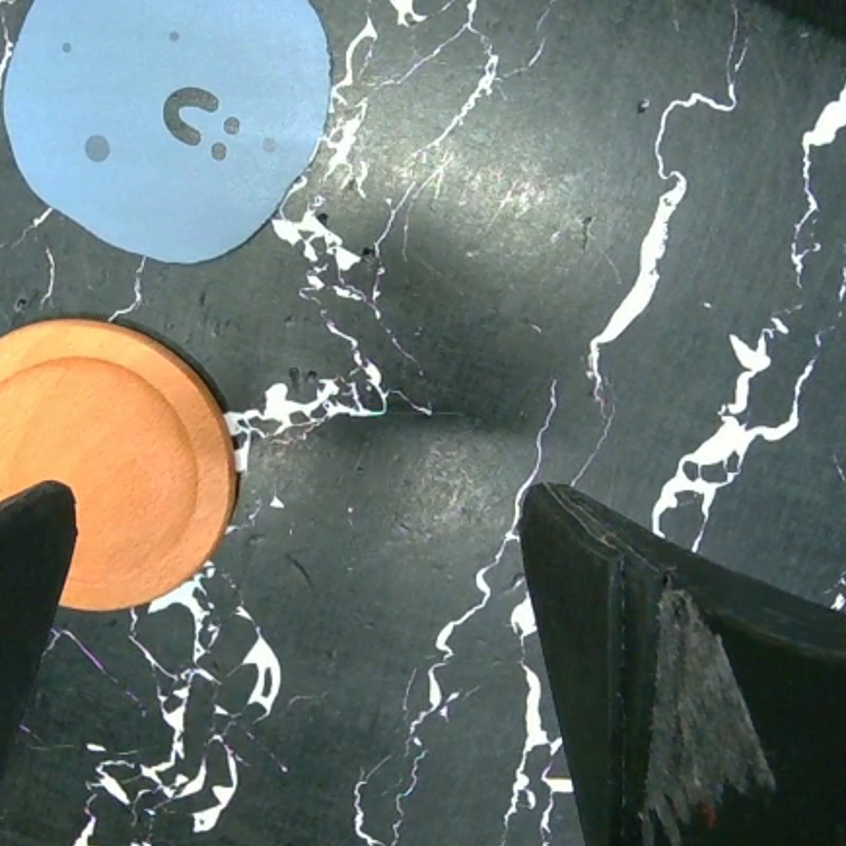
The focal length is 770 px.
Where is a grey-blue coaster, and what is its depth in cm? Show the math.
Pixel: (170, 72)
Opposite edges: (12, 59), (319, 136)
Size in the image = √((319 − 12)² + (136 − 59)²) = 317 px
Actual size ≈ 8.6 cm
Distance = focal length × actual size ÷ size in the image = 770 × 8.6 ÷ 317 = 20.9 cm
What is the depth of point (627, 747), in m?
0.099
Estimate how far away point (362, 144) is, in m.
0.205
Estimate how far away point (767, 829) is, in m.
0.072
